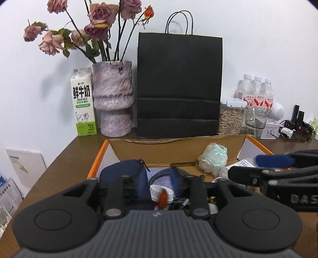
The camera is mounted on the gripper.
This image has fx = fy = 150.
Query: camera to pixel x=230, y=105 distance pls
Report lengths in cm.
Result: Pixel x=230, y=105 appears at a camera distance of 43.0 centimetres.
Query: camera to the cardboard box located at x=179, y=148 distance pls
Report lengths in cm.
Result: The cardboard box located at x=179, y=148 appears at a camera distance of 31.8 centimetres.
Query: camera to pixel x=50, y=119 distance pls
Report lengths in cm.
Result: Pixel x=50, y=119 appears at a camera distance of 56.4 centimetres.
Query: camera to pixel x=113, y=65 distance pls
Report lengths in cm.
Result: Pixel x=113, y=65 appears at a camera distance of 37.5 centimetres.
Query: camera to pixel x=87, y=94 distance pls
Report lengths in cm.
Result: Pixel x=87, y=94 appears at a camera distance of 43.8 centimetres.
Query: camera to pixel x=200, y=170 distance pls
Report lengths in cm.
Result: Pixel x=200, y=170 appears at a camera distance of 31.2 centimetres.
